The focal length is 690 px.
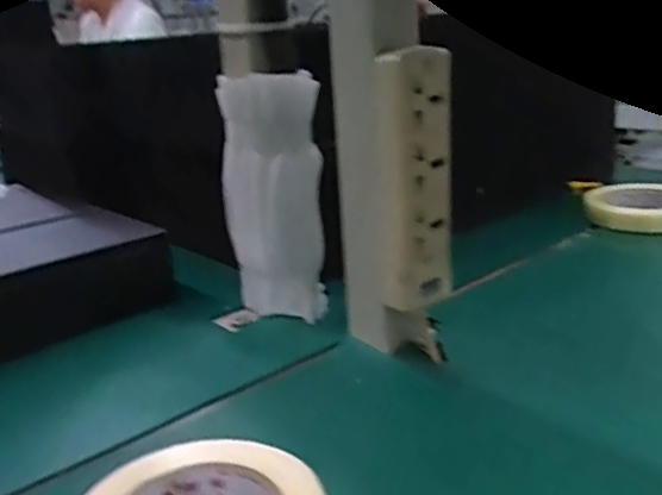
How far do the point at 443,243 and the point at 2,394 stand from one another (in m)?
0.34

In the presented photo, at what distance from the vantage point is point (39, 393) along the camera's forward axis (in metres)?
0.53

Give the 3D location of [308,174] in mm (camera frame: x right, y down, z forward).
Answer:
(-17, -56, 534)

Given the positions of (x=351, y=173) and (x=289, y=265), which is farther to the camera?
(x=289, y=265)

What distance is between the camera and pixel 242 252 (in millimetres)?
563

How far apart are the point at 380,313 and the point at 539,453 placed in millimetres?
155

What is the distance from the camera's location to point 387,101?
425mm

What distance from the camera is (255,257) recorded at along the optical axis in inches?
21.43

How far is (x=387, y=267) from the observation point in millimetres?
465

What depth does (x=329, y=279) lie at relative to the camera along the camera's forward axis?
23.02 inches

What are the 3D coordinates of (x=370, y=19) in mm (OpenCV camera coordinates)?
(24, -138, 419)

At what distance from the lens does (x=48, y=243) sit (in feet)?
2.23

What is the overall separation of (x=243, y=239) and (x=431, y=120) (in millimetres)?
193

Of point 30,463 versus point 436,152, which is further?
point 30,463

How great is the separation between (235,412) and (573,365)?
0.886ft

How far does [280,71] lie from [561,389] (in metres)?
0.32

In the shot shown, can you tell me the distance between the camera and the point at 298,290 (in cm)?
55.6

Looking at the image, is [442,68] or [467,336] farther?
[467,336]

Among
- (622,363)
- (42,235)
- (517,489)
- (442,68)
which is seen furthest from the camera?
(42,235)

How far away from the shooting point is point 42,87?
1020 millimetres

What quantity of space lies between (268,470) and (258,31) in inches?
11.97

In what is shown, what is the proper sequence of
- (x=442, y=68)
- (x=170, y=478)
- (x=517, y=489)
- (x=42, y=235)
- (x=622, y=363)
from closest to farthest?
1. (x=170, y=478)
2. (x=442, y=68)
3. (x=517, y=489)
4. (x=622, y=363)
5. (x=42, y=235)

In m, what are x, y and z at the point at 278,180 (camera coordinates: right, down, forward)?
(-0.039, -0.050, 0.511)
